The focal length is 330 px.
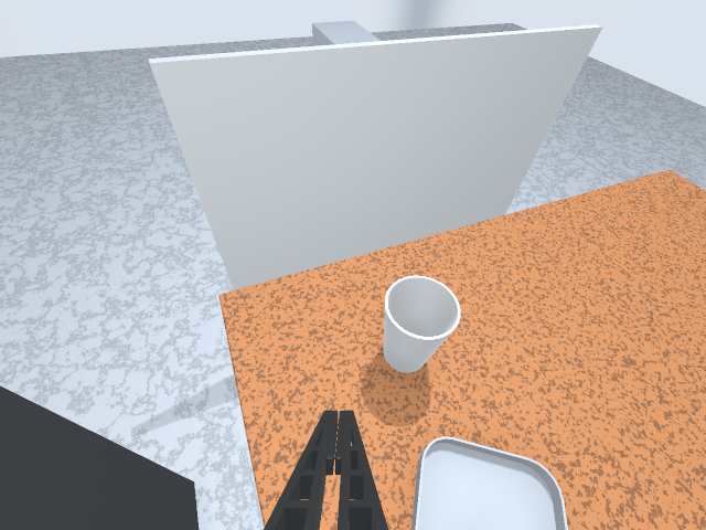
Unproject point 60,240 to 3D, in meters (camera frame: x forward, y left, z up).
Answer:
(1.748, 1.541, 0.131)

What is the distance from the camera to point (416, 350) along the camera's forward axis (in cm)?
34.7

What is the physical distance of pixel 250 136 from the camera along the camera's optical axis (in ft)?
2.194

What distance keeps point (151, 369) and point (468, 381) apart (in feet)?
4.432

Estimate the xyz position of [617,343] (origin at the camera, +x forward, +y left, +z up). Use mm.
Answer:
(454, -361, -108)

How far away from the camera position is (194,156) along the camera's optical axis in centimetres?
65.4

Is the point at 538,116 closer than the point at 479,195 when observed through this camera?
Yes

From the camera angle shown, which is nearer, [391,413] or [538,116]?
[391,413]

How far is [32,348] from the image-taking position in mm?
1361

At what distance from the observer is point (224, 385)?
1.304 meters

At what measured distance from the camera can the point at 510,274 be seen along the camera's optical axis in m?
0.526

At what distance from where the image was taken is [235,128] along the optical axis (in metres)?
0.646

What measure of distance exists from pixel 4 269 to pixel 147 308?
0.774m

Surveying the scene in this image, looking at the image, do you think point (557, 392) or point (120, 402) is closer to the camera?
point (557, 392)

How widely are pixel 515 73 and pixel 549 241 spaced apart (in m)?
0.488

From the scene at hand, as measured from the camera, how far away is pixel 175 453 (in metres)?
1.147

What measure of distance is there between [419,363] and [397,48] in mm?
606
